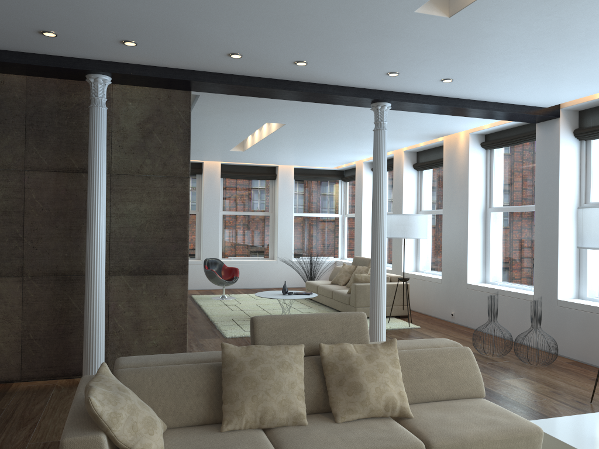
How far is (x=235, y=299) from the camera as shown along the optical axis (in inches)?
412

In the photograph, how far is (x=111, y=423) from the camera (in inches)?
90.8

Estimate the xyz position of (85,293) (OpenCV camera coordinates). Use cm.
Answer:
(-199, 64, 483)

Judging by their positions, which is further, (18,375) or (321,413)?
(18,375)

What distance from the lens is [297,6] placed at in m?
3.50

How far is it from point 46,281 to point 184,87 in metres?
2.32

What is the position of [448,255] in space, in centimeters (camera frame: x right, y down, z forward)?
(245, 51, 849)

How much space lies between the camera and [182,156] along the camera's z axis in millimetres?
5361

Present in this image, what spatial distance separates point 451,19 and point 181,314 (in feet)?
12.2

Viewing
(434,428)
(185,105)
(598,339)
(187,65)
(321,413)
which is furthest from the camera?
(598,339)

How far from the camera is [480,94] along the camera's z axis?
5.70m

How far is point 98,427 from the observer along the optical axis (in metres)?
2.35

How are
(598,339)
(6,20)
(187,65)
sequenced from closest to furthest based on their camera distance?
(6,20) < (187,65) < (598,339)

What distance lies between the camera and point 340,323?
3.38 meters

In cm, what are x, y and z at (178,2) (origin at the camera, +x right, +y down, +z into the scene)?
(-81, -148, 346)

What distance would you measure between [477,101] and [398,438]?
435 centimetres

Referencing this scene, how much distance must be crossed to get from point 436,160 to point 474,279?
7.73 ft

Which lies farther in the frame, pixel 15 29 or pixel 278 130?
pixel 278 130

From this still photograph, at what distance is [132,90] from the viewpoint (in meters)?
5.21

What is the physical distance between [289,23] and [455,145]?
17.3 ft

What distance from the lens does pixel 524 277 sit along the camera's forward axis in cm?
732

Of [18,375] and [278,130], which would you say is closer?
[18,375]

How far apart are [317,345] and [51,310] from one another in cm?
301
